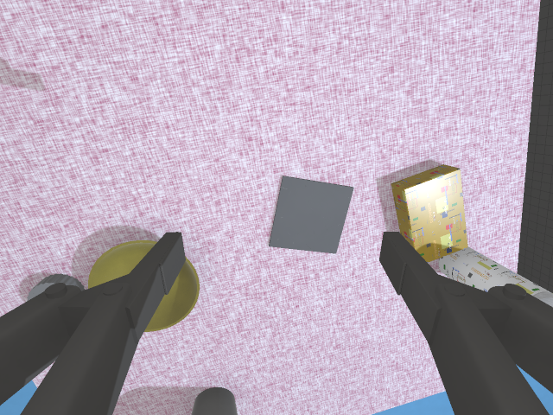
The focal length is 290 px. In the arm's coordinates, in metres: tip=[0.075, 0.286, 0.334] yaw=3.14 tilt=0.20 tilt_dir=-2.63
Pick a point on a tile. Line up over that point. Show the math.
Tile: at (309, 215)
Spot straight below the gripper: (244, 155)
Gap right in the image: about 0.082 m
Gap up in the image: about -0.081 m
Image right, in the arm's axes = (cos(yaw), sin(yaw)) = (cos(3.14), sin(3.14)) = (-1.000, 0.002)
Image up, in the arm's axes = (-sin(yaw), cos(yaw)) = (-0.002, -1.000)
Move = gap right * image right + gap up * image up = 0.082 * (-1.000, 0.002) + (-0.081) * (-0.002, -1.000) = (-0.082, 0.081) m
Goal = tip + move = (0.075, 0.286) + (-0.082, 0.081) = (-0.007, 0.367) m
Distance to move = sqrt((-0.082)^2 + 0.081^2) = 0.115 m
Lined up already (within 0.02 m)? 0.115 >= 0.02, so no
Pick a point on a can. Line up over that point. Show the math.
Can: at (486, 273)
Spot straight below the gripper: (244, 155)
Gap right in the image: about 0.291 m
Gap up in the image: about -0.146 m
Image right, in the arm's axes = (cos(yaw), sin(yaw)) = (cos(3.14), sin(3.14)) = (-1.000, 0.002)
Image up, in the arm's axes = (-sin(yaw), cos(yaw)) = (-0.002, -1.000)
Move = gap right * image right + gap up * image up = 0.291 * (-1.000, 0.002) + (-0.146) * (-0.002, -1.000) = (-0.291, 0.147) m
Goal = tip + move = (0.075, 0.286) + (-0.291, 0.147) = (-0.216, 0.433) m
Distance to move = sqrt((-0.291)^2 + 0.147^2) = 0.326 m
Lined up already (within 0.02 m)? 0.326 >= 0.02, so no
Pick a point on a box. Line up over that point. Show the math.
Box: at (432, 212)
Spot straight below the gripper: (244, 155)
Gap right in the image: about 0.237 m
Gap up in the image: about -0.077 m
Image right, in the arm's axes = (cos(yaw), sin(yaw)) = (cos(3.14), sin(3.14)) = (-1.000, 0.002)
Image up, in the arm's axes = (-sin(yaw), cos(yaw)) = (-0.002, -1.000)
Move = gap right * image right + gap up * image up = 0.237 * (-1.000, 0.002) + (-0.077) * (-0.002, -1.000) = (-0.237, 0.077) m
Goal = tip + move = (0.075, 0.286) + (-0.237, 0.077) = (-0.162, 0.363) m
Distance to move = sqrt((-0.237)^2 + 0.077^2) = 0.249 m
Lined up already (within 0.02 m)? 0.249 >= 0.02, so no
